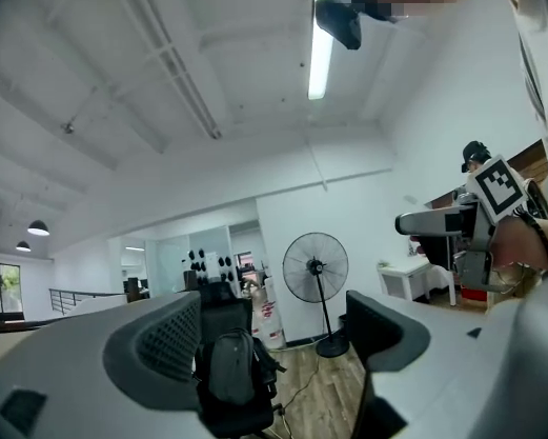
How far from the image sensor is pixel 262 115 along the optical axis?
237.4 centimetres

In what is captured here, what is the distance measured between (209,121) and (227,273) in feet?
11.55

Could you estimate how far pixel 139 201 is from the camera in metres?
2.45

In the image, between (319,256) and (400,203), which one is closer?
(319,256)

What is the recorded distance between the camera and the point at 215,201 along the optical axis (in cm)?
231.0

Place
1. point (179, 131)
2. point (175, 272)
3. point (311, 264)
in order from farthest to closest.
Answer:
point (175, 272)
point (179, 131)
point (311, 264)

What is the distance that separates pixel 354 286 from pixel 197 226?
4.12m

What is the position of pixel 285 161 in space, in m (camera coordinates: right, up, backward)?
(0.178, 0.892, -2.349)

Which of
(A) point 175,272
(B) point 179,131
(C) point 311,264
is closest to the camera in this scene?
(C) point 311,264

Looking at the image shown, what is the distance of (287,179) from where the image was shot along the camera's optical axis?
2.29 metres

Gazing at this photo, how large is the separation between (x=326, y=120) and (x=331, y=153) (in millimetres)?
648

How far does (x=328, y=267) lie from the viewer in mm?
1807

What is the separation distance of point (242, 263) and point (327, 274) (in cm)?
610.1

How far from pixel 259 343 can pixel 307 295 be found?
38.33 inches

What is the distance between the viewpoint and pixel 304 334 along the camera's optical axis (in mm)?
1901

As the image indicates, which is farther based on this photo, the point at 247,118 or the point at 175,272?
the point at 175,272

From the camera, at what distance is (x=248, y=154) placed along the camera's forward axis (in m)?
2.43

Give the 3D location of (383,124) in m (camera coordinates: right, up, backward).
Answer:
(1.951, 1.685, -2.237)

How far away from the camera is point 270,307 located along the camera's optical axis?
2.33 meters

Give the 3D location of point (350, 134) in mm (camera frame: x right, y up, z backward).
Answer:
(1312, 1456, -2357)

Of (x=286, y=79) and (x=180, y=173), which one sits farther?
(x=180, y=173)

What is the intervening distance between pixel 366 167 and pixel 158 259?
5829 millimetres

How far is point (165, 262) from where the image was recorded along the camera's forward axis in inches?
166.47
